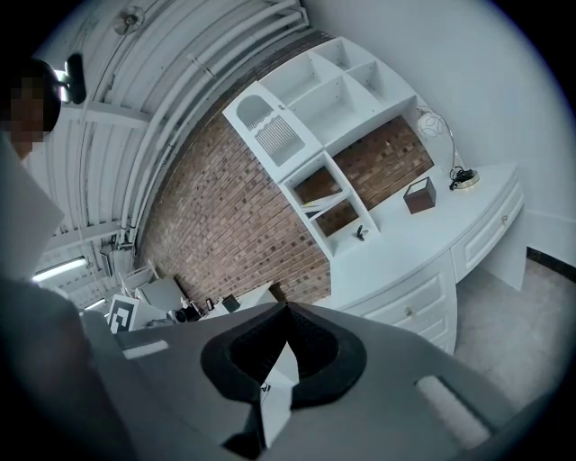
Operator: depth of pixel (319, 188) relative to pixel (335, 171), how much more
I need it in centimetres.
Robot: About 27.2 centimeters
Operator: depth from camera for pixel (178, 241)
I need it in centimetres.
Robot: About 148.7 centimeters
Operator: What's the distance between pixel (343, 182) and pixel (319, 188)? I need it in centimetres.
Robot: About 28.7 centimeters
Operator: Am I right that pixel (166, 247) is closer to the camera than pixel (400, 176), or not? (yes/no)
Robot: No
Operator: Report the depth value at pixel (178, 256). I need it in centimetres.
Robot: About 155.4 centimeters
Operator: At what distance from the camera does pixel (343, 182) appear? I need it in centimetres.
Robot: About 67.0 centimeters
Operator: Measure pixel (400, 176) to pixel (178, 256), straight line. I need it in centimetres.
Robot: About 253.5 centimeters
